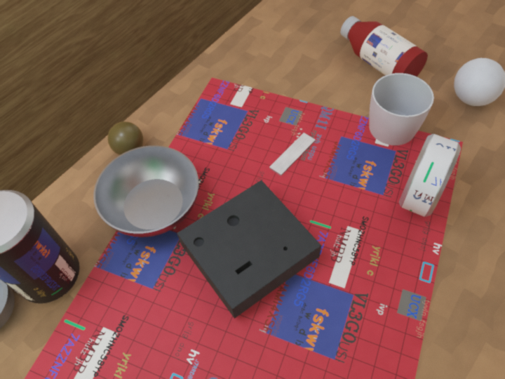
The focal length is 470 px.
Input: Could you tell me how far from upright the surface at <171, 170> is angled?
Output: 43 deg
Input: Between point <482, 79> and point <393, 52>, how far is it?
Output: 11 cm
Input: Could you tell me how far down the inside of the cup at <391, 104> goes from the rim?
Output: 6 cm
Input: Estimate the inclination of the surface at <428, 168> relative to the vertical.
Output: 60 deg
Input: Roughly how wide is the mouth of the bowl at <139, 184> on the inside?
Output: 11 cm
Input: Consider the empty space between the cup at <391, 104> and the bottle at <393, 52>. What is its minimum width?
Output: 3 cm
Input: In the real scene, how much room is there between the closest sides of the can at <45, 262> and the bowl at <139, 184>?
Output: 4 cm
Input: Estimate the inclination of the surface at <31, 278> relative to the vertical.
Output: 0 deg
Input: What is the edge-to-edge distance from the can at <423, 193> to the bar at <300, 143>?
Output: 12 cm
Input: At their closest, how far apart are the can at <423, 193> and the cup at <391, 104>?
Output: 3 cm
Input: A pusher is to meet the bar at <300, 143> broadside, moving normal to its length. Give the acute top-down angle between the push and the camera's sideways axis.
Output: 44 deg
